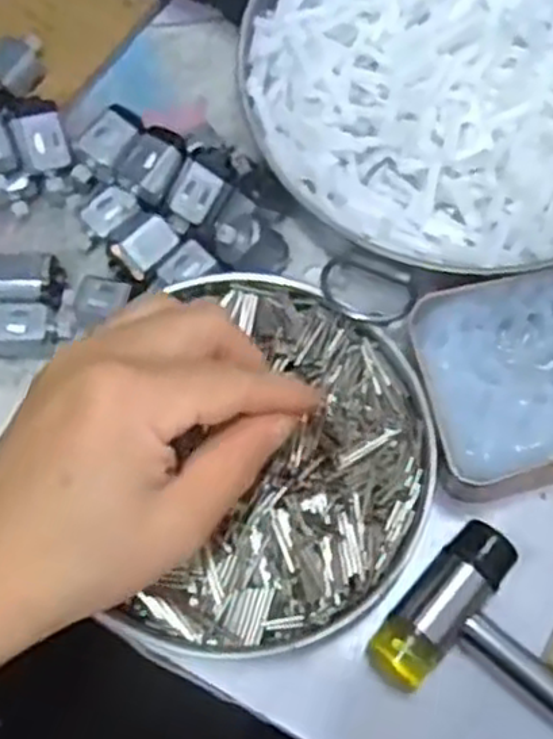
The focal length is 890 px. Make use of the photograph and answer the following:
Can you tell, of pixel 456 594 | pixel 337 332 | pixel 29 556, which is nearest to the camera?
pixel 29 556

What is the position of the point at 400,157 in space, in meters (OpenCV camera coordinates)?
(0.050, -0.084, 0.357)

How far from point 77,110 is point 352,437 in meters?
0.183

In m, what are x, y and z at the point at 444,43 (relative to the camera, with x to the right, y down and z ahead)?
(0.066, -0.127, 0.351)

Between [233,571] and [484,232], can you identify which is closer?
[233,571]

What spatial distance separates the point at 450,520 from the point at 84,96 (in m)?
0.230

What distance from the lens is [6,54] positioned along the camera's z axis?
37.4cm

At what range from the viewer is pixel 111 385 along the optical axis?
245 mm

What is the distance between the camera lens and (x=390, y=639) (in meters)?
0.292

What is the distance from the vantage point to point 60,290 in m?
0.352

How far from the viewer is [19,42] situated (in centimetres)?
37.7

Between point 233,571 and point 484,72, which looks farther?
point 484,72

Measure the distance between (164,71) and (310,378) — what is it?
15.7cm

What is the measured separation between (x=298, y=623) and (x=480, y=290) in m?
0.136

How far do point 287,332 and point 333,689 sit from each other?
13.1 cm

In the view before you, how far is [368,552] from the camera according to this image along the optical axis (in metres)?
0.301

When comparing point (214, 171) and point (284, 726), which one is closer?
point (284, 726)

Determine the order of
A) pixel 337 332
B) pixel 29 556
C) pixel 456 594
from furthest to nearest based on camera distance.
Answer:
pixel 337 332 → pixel 456 594 → pixel 29 556

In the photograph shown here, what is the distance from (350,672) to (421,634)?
0.042 m

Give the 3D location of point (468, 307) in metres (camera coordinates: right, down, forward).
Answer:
(0.071, -0.023, 0.326)

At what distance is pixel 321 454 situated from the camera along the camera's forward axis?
317 millimetres

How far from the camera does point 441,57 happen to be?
1.154ft

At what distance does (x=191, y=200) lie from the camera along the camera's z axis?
33.9cm
